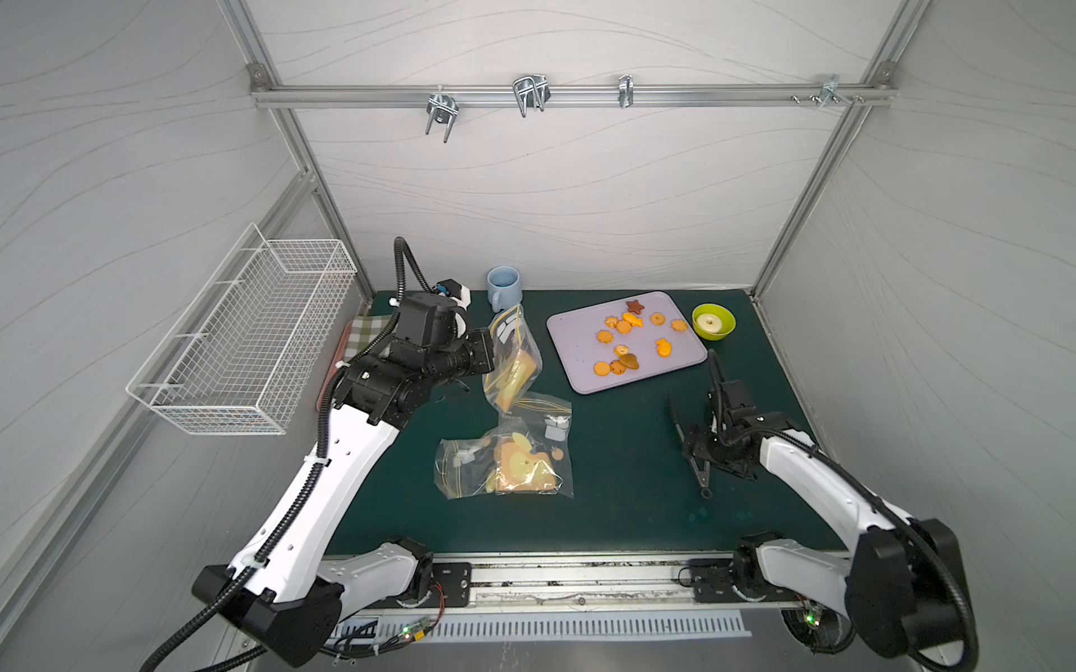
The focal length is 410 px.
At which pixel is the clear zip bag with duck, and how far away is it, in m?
(509, 459), 0.861 m
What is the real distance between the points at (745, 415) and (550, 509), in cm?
42.9
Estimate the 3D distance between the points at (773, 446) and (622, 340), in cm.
57.4
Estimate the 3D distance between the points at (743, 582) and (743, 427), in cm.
27.8
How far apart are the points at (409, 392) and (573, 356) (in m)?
0.667
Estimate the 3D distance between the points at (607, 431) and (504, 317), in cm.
39.9
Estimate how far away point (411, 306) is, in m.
0.492
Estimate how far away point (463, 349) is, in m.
0.599
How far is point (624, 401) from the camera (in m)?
0.999
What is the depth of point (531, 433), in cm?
91.1
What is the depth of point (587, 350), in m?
1.097
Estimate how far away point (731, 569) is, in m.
0.745
